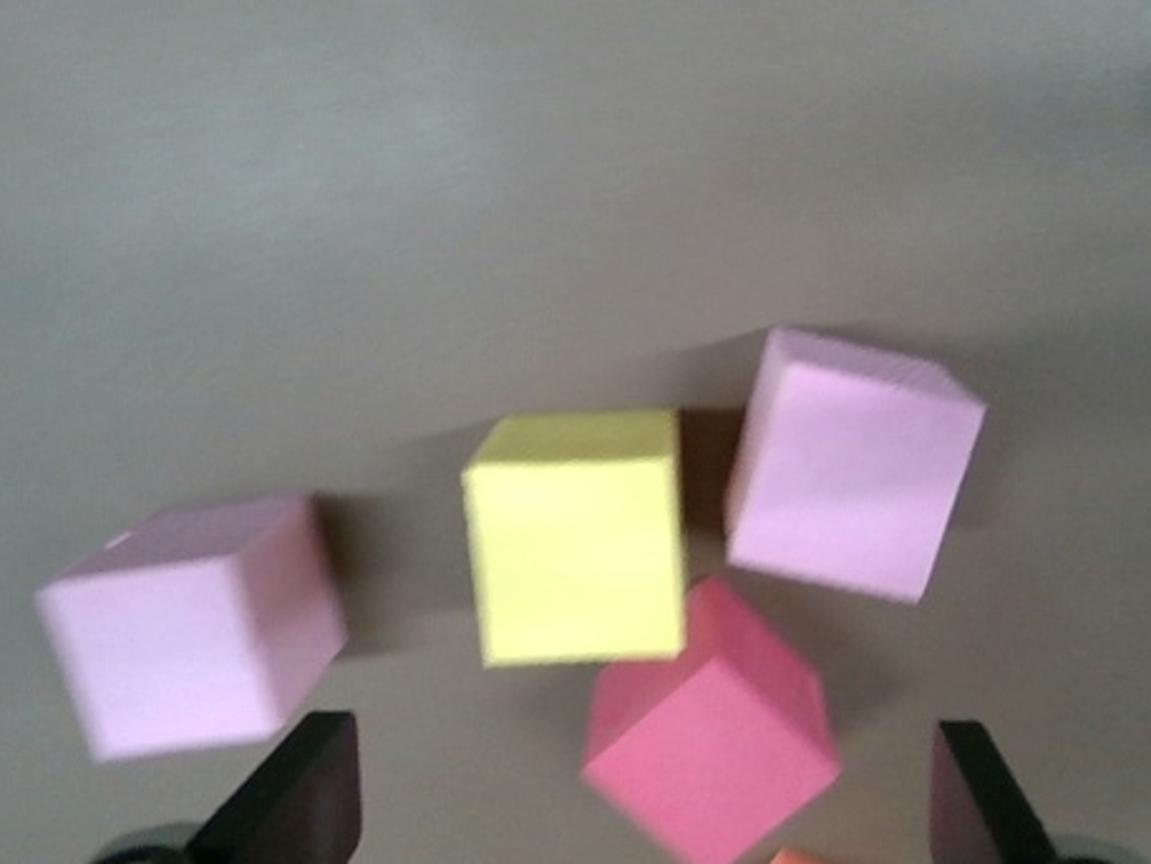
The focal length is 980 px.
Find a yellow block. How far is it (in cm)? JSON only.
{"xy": [567, 492], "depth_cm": 28.8}
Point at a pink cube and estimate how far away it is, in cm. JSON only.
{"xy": [708, 741], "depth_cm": 31.1}
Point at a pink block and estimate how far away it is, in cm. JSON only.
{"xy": [192, 630], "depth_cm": 30.2}
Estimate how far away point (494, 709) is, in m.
0.375
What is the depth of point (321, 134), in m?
0.318
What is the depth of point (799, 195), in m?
0.323
